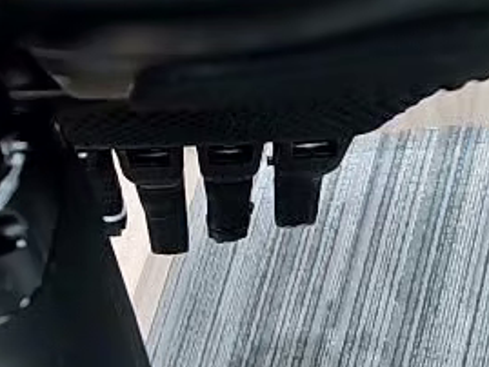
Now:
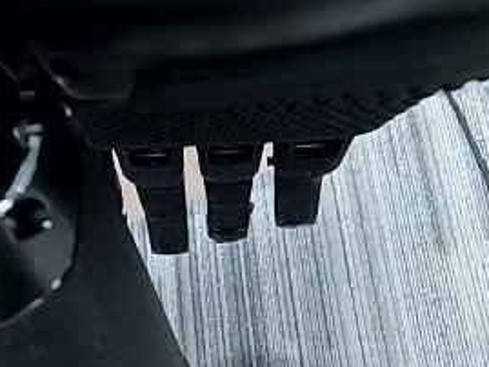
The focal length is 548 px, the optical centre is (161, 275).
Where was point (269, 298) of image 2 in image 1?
[460, 258]
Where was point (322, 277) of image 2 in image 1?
out of view
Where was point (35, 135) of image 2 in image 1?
on the gripper
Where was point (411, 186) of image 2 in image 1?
out of view
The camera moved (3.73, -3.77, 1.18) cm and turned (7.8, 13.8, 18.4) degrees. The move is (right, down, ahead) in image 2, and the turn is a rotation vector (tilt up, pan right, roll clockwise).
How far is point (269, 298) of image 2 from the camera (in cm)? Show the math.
In image 1: (460, 258)
Lens distortion: small
Corrected for the turn = (460, 258) rotated by (-7.8, -13.8, -18.4) degrees = (300, 265)
Disparity in y = 265 - 298 = -33 px
Pixels from centre = 265 - 275 = -10 px
Depth = (focal length * move down - pixels from centre * move ahead) / disparity = (548 * (-3.77) - (-10) * 1.18) / (-33) = (-2065.96 - (-11.8)) / (-33) = -2054.16 / (-33) = 62.2 cm
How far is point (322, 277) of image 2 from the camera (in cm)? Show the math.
In image 1: out of view, so can't triangulate
Depth by eye ~ 61.8 cm
